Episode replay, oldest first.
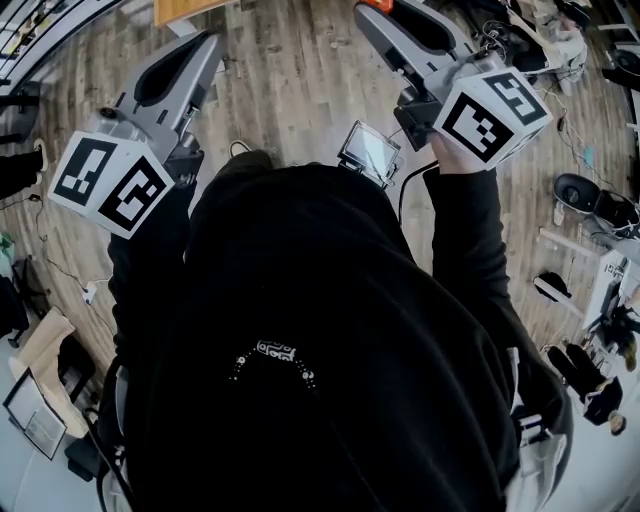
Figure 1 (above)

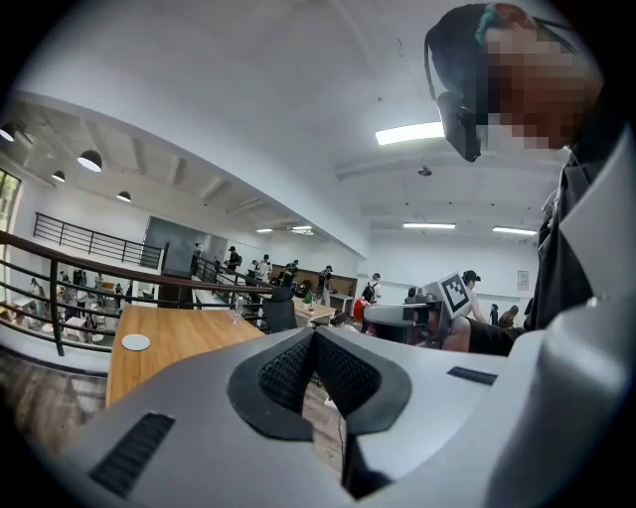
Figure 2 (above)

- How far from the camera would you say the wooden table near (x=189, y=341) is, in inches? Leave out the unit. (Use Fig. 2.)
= 21.2
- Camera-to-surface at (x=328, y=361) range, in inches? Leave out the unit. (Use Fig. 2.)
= 3.5
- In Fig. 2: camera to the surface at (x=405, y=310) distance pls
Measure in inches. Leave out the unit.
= 8.3
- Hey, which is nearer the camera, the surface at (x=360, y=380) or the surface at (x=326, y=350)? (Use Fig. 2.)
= surface at (x=360, y=380)
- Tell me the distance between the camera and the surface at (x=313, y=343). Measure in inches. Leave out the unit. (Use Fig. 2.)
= 3.9
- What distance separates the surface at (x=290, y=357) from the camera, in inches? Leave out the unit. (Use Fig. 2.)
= 3.1
